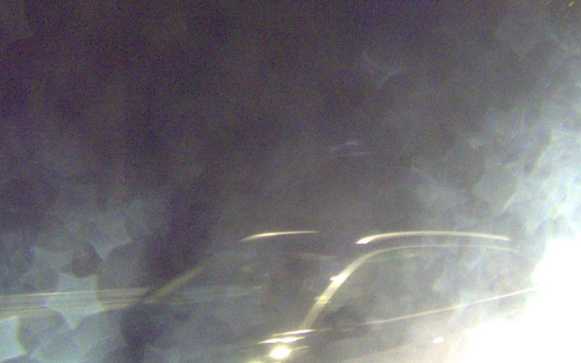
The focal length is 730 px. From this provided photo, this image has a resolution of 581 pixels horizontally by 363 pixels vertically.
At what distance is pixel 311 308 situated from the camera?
5.11 metres

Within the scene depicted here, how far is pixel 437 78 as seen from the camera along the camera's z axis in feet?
96.4

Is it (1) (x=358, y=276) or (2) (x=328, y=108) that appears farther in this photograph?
(2) (x=328, y=108)

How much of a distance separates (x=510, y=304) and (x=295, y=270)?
127 centimetres

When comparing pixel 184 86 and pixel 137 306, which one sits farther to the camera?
pixel 184 86

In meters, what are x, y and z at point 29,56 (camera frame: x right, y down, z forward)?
(-4.72, -2.18, 12.95)

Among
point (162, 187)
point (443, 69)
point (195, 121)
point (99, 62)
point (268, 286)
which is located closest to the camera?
point (268, 286)

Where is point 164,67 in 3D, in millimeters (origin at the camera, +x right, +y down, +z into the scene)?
(-3011, -2585, 17169)

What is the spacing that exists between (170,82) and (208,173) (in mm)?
2380

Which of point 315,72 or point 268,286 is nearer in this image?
point 268,286

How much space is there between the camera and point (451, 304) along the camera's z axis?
14.4 ft

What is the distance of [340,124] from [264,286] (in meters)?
14.4

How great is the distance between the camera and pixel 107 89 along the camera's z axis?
16.1 m

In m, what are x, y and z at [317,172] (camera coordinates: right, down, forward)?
(0.65, -0.21, 18.38)

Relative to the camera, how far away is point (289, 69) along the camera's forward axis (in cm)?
1770

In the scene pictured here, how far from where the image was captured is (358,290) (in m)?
4.57

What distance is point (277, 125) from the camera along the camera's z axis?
19.0 meters

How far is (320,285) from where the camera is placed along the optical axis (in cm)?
388

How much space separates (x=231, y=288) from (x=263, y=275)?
334 mm

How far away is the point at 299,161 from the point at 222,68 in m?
3.07

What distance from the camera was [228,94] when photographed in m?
17.5

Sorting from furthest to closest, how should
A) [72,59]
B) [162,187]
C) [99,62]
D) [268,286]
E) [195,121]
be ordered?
[195,121]
[162,187]
[99,62]
[72,59]
[268,286]

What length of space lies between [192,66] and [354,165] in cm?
594
